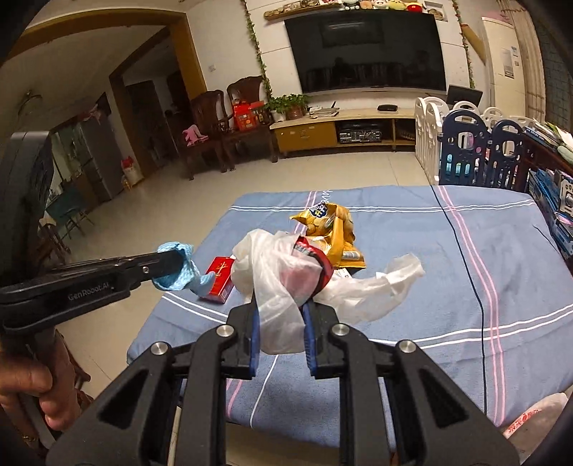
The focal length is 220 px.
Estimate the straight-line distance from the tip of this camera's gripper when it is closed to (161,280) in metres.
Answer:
0.10

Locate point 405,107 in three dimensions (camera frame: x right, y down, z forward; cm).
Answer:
(135.8, -140.6, 191.1)

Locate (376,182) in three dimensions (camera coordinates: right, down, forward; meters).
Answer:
(0.685, -0.373, 1.517)

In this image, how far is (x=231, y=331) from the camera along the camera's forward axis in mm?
77

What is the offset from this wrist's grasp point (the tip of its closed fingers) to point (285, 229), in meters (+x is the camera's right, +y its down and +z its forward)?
(0.002, -0.045, 0.354)

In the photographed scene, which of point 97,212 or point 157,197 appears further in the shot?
point 97,212

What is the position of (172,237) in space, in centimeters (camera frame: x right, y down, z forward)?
(-87.2, 3.7, 157.0)

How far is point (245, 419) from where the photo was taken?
0.19 m

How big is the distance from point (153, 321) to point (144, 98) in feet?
16.62

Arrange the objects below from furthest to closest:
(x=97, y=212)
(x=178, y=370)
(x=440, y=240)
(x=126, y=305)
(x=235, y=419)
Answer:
(x=97, y=212), (x=126, y=305), (x=440, y=240), (x=235, y=419), (x=178, y=370)

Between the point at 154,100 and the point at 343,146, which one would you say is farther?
the point at 154,100

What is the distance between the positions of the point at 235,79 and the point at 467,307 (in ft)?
9.89

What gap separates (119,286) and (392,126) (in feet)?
7.56

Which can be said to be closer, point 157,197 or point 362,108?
point 362,108

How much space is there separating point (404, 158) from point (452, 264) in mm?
1848

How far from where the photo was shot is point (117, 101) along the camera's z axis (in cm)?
267.5

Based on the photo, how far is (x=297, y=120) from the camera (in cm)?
205.7

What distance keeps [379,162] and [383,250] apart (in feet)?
5.55

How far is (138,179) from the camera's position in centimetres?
353.4

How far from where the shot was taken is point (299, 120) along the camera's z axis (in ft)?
6.69

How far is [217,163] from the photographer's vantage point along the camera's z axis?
9.129ft

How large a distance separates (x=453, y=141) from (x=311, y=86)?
1719 mm

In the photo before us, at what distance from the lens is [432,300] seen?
0.850 ft

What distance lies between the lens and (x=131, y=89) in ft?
9.76

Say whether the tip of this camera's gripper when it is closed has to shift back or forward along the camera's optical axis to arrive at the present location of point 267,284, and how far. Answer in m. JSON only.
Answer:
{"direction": "back", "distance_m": 0.030}

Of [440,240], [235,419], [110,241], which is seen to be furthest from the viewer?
[110,241]

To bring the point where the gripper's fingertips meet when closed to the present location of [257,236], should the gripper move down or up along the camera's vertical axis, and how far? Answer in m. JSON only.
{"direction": "up", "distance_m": 0.035}
